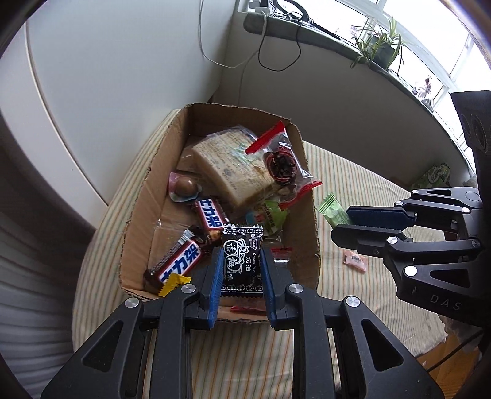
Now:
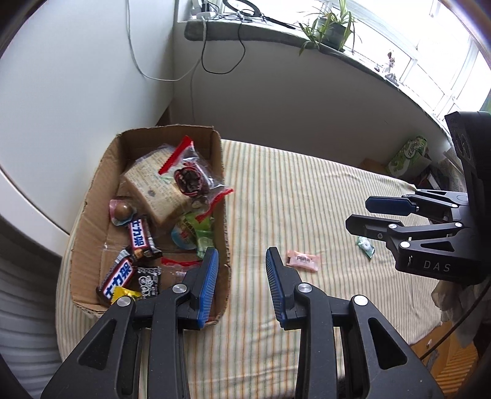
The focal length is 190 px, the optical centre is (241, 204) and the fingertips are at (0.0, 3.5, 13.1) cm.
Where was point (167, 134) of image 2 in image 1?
[242, 116]
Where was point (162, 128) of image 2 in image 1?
[237, 108]
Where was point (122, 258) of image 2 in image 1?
[188, 239]
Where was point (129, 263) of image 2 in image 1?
[197, 246]
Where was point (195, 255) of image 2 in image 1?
[272, 243]
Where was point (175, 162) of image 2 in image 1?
[265, 145]
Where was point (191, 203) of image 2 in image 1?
[277, 189]
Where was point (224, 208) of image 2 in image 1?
[312, 199]
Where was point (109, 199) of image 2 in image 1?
[169, 171]
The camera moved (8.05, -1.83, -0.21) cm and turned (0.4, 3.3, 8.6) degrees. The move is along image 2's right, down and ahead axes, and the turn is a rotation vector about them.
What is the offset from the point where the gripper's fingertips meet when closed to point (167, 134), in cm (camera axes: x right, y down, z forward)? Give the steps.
Same point in image 1: (242, 116)
Lens distortion: too large to triangulate
Depth by eye ≈ 26.1 cm
Right of the camera ≈ -11.4 cm
Down from the camera ≈ -10.8 cm
From the fingertips = (right, down, depth) - fingertips = (-11.4, -10.8, 26.1) - (0.0, 3.5, 13.1) = (-11.4, -14.3, 13.0) cm
Between the fingers? no
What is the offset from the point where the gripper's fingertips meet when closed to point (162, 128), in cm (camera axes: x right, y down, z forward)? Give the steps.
Same point in image 1: (237, 108)
Lens distortion: too large to triangulate
Depth by eye ≈ 25.2 cm
Right of the camera ≈ -12.1 cm
Down from the camera ≈ -11.5 cm
From the fingertips = (right, down, depth) - fingertips = (-12.1, -11.5, 25.2) - (0.0, 3.5, 13.1) = (-12.1, -15.0, 12.1) cm
Between the fingers? no
